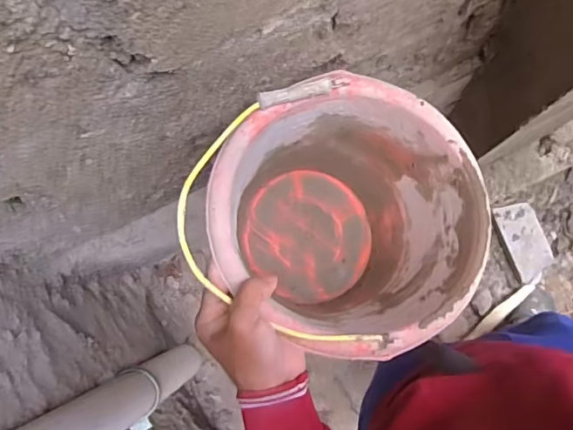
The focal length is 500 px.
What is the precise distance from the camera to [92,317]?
943mm

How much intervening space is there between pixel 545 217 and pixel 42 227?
128.9cm

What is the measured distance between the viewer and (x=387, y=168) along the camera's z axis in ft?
2.037

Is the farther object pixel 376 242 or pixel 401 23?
pixel 376 242

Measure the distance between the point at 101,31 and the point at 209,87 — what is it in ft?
0.543

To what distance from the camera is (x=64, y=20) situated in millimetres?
329

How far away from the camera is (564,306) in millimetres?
1409

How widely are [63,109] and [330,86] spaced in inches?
9.62

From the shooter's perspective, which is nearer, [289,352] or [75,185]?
[289,352]

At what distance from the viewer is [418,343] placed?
48.4 centimetres

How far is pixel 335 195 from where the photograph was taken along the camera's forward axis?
0.696 metres

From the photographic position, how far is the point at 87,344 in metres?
0.852

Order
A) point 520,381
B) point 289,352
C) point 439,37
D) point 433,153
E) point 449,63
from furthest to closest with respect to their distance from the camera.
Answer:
point 449,63 > point 439,37 > point 433,153 > point 289,352 > point 520,381

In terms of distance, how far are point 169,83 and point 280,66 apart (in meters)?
0.135

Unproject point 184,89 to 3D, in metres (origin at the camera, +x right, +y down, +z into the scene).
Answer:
(-0.100, -0.123, 0.489)

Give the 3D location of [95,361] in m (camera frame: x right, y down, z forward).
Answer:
(-0.329, 0.253, 0.864)

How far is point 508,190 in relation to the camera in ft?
4.596

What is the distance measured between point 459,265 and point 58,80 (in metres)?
0.416

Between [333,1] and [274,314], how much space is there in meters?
0.287

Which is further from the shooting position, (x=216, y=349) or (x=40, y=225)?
(x=40, y=225)

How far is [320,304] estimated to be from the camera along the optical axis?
0.651 meters

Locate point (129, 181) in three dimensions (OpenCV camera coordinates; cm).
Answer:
(-20.8, -4.4, 66.5)

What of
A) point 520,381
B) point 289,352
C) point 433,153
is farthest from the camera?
point 433,153
